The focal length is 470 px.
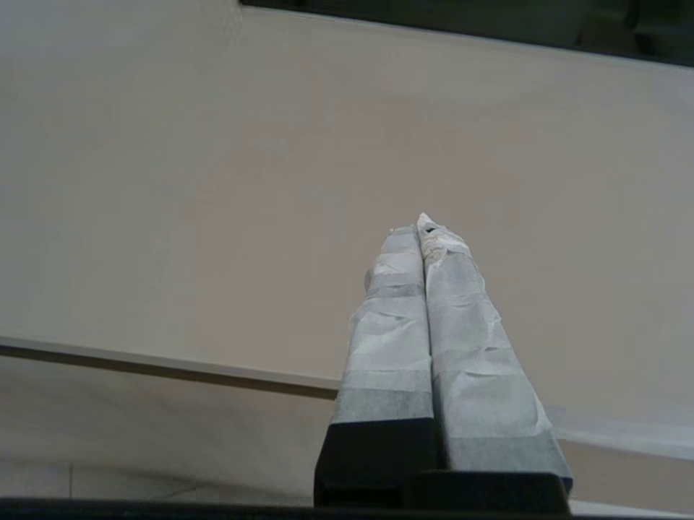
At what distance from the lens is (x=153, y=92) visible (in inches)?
12.11

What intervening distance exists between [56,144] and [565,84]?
1.075 feet

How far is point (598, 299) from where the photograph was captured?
234mm

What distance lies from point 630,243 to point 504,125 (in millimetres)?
106

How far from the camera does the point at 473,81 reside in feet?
1.022

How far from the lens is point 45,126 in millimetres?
294

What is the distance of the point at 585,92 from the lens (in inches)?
12.09

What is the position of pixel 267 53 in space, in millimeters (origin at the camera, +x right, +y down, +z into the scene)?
(-54, -143, 325)

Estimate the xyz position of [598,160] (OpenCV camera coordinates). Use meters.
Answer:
(0.157, -0.062, 0.279)

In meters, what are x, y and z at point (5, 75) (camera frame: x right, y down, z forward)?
(-0.218, -0.119, 0.315)

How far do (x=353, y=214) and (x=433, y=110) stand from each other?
0.317 feet

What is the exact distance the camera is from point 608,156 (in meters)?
0.281

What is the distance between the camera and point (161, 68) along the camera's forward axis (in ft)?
1.043

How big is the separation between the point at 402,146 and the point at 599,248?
5.08 inches

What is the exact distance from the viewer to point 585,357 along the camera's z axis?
22.0 centimetres

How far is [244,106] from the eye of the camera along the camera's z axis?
301 millimetres

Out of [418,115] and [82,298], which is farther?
[418,115]

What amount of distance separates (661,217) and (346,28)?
0.808 feet

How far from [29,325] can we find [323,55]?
0.238 m

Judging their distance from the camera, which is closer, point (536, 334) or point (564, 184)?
point (536, 334)
